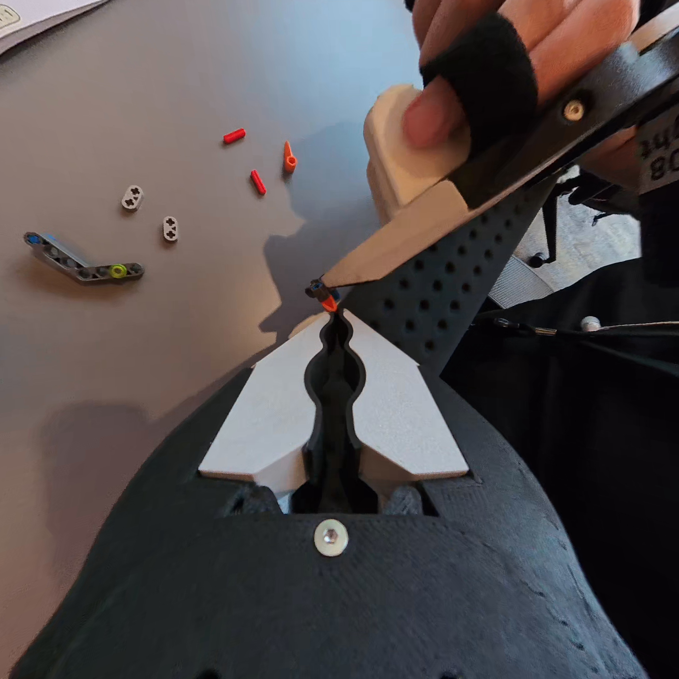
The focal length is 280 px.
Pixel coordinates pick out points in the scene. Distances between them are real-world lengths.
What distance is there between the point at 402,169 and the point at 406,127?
14 millimetres

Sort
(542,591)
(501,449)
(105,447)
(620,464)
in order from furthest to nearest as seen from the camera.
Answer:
(620,464) > (105,447) > (501,449) > (542,591)

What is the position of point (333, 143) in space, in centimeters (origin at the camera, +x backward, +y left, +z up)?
(-22.7, 0.5, 15.7)

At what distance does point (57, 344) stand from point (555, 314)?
0.39 meters

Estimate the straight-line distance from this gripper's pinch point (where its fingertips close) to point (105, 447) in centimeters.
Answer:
15.2

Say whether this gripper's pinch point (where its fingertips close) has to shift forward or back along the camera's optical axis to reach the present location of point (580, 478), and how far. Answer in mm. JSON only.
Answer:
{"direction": "forward", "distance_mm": 51}

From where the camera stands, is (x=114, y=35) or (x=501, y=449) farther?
(x=114, y=35)

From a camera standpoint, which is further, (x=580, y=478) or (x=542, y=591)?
(x=580, y=478)

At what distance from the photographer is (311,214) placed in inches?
8.55

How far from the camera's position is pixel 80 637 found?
1.58 inches

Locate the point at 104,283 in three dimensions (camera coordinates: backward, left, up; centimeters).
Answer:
(-16.6, 13.7, 3.3)

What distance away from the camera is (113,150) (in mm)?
172

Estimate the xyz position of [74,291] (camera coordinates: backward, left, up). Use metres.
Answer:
(-0.161, 0.150, 0.027)

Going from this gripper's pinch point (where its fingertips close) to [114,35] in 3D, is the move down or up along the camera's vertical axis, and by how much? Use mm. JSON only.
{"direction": "up", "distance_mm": 173}

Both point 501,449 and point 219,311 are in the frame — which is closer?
point 501,449

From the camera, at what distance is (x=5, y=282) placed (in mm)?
151

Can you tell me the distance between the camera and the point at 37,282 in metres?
0.15

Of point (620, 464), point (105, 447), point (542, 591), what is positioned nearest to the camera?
point (542, 591)

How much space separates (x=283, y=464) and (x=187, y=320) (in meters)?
0.15

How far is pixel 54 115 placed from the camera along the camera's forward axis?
163 millimetres

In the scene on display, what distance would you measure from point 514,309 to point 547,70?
279 mm

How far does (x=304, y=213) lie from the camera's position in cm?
21.5

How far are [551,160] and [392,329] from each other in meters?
0.13

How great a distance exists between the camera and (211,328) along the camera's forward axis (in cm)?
18.6

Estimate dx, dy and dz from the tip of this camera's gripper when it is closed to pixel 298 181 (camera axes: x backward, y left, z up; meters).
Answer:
(-0.062, 0.030, 0.104)

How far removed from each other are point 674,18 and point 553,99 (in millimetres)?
39

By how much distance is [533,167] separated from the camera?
0.09 metres
